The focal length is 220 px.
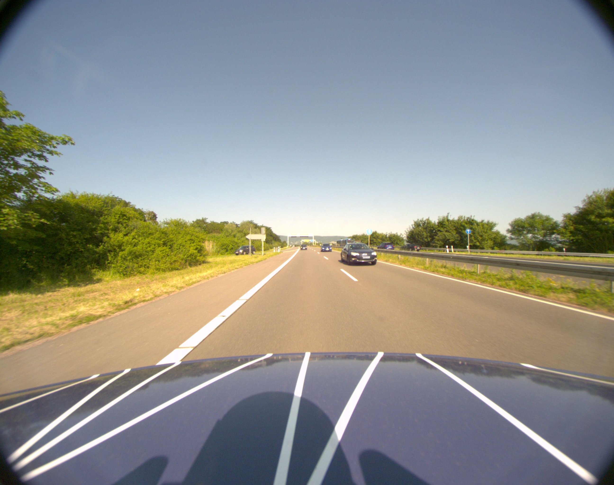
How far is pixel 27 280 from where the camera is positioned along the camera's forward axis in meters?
10.9

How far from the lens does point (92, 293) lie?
8.78m

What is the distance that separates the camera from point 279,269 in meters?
14.3

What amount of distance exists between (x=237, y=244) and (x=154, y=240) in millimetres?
31513

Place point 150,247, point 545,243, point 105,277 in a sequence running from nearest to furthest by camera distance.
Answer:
1. point 105,277
2. point 150,247
3. point 545,243

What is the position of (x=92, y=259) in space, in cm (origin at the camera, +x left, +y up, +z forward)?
(1184, -79, 1181)

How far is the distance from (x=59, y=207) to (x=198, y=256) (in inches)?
310

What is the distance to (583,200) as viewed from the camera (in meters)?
28.7

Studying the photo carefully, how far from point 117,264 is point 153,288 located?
5199mm

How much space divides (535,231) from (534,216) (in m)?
3.08

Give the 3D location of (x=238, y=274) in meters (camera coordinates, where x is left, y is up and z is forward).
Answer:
(4.06, -1.69, 12.50)

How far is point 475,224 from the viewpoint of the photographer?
129ft

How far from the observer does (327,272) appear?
477 inches

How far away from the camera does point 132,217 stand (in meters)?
15.9

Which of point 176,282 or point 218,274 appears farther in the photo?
point 218,274

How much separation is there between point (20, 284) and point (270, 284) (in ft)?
42.5

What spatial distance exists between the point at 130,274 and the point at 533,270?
1798 cm

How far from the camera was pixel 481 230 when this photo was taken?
36.6 metres

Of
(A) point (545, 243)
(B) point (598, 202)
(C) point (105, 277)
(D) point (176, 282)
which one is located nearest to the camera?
(D) point (176, 282)

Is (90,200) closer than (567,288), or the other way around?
(567,288)

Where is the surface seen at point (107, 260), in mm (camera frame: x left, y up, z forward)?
(11650, -895, 12529)

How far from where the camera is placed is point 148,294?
834 cm

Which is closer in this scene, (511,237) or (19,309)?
(19,309)
